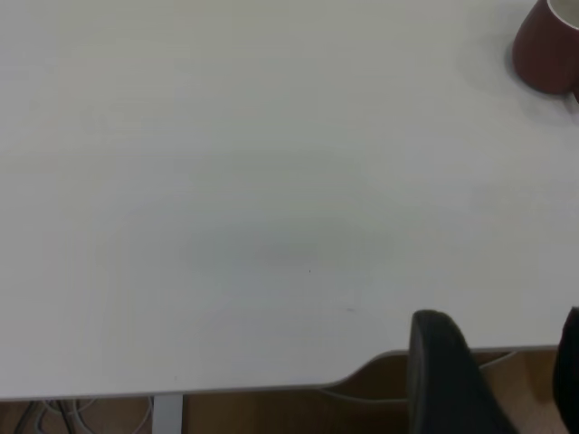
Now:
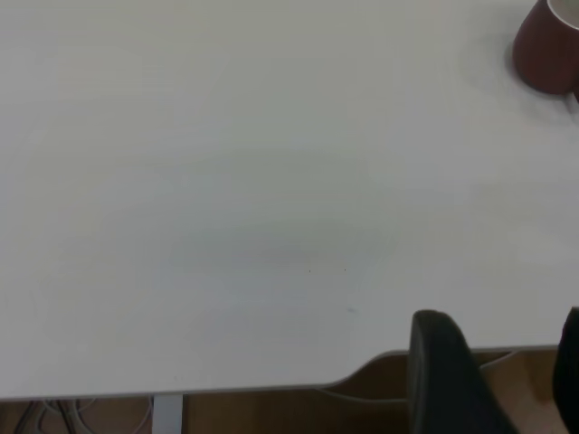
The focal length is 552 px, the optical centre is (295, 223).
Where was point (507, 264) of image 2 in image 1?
[507, 264]
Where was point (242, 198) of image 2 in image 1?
[241, 198]
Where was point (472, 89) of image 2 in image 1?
[472, 90]
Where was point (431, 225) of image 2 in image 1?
[430, 225]
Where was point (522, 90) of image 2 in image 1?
[522, 90]
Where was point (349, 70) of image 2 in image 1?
[349, 70]
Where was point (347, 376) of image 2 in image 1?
[347, 377]
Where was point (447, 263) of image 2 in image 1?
[446, 263]
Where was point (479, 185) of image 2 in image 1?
[478, 186]
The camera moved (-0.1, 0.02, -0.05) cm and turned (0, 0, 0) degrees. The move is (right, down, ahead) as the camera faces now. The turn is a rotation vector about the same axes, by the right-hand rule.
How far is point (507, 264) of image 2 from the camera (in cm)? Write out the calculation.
Same point in image 1: (507, 264)
Lens distortion: small
Without the rotation = (507, 264) rotated by (0, 0, 0) degrees = (507, 264)
Disparity in x = 507 - 507 = 0 px, too small to triangulate
Depth: about 50.7 cm
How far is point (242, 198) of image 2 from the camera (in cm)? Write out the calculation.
Same point in image 1: (241, 198)
Lens distortion: small
Without the rotation = (241, 198) rotated by (0, 0, 0) degrees = (241, 198)
Disparity in x = 241 - 242 = -1 px, too small to triangulate
Depth: about 52.6 cm
